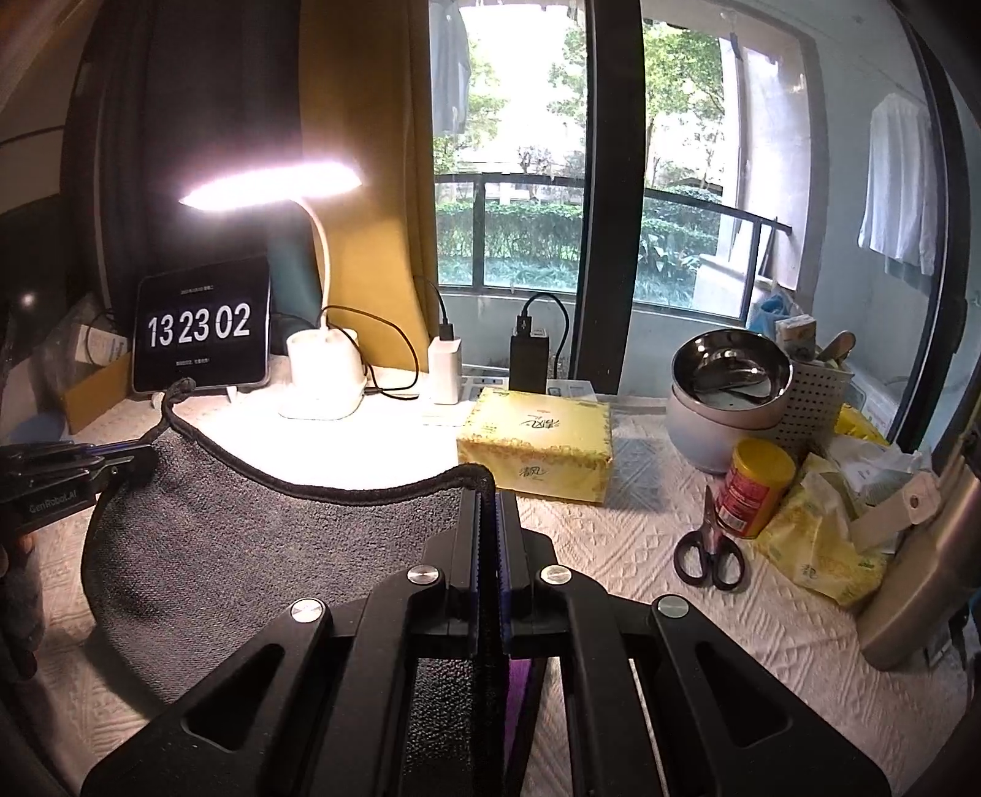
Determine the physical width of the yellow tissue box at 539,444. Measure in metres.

0.117

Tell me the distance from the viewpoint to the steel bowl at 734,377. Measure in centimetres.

30.0

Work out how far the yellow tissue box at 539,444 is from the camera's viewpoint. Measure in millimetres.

278

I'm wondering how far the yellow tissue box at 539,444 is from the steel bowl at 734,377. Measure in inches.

7.9

